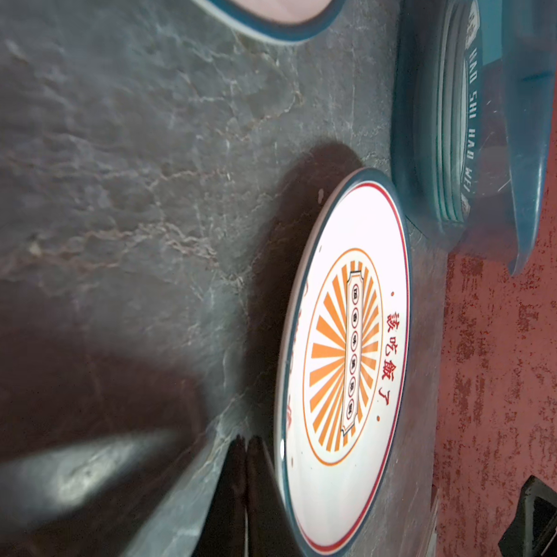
### Is the separation between the white plate at x=350, y=296 and the tool tip below 20 cm? (yes/no)
yes

